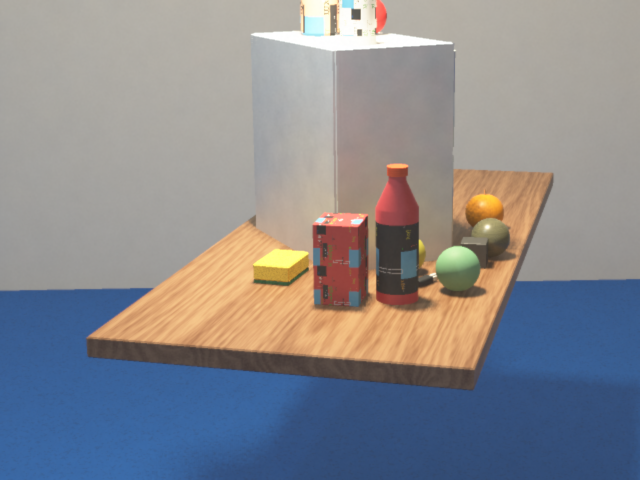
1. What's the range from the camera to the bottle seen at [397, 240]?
5.5 ft
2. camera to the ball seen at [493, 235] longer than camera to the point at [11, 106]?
No
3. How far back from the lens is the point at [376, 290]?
5.6 ft
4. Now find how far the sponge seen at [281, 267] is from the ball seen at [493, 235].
1.2 ft
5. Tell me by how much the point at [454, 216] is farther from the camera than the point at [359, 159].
1.3 ft
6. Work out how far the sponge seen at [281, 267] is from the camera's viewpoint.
5.9 ft
